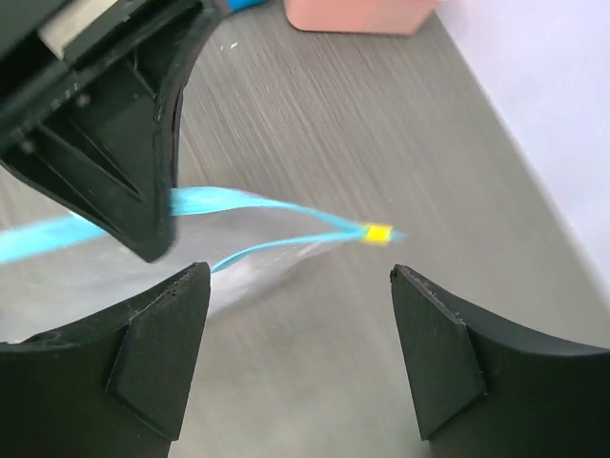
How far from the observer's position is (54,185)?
5.87 inches

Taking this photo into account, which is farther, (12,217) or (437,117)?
(437,117)

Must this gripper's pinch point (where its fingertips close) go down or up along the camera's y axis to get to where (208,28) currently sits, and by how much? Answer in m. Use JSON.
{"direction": "up", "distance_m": 0.087}

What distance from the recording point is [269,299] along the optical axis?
410 mm

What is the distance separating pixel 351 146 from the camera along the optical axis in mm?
499

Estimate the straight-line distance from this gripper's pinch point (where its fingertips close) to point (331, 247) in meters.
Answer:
0.300

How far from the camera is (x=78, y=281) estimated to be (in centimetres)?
36.4

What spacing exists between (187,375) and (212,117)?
38.8 centimetres

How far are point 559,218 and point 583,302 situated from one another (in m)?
0.128

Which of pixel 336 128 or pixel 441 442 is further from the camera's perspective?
pixel 336 128

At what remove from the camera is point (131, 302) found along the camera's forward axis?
0.329 feet

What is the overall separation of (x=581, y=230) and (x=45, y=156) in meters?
0.650

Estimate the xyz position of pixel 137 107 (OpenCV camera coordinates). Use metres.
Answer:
(-0.063, -0.045, 0.139)

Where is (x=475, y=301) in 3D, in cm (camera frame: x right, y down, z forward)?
(21.8, 9.5, 48.1)

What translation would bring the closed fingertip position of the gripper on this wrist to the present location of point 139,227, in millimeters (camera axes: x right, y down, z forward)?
(-72, -18, 18)

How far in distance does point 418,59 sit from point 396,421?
51.2cm

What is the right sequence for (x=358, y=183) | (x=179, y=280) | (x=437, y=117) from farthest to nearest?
(x=437, y=117)
(x=358, y=183)
(x=179, y=280)

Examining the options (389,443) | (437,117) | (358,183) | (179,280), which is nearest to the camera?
(179,280)

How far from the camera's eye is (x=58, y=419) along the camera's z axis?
0.063m

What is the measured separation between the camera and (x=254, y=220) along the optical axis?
431 millimetres

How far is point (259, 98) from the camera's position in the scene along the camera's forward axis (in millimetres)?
482

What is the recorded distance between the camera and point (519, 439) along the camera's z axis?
66 millimetres

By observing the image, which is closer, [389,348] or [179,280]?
[179,280]

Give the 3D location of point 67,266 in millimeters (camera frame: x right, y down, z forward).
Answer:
(-236, 38, 365)

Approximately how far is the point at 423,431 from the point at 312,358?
0.306 metres

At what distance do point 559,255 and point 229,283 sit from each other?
0.478m

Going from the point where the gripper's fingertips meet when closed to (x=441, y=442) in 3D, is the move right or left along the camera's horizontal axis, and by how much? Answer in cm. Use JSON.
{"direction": "right", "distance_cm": 3.8}
